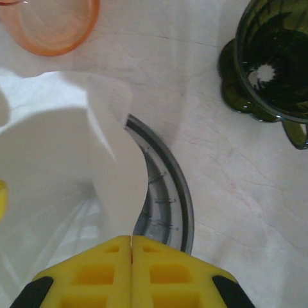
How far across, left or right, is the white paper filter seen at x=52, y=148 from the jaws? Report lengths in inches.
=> left: 1.8in
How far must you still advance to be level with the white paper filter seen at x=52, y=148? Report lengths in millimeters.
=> about 73mm
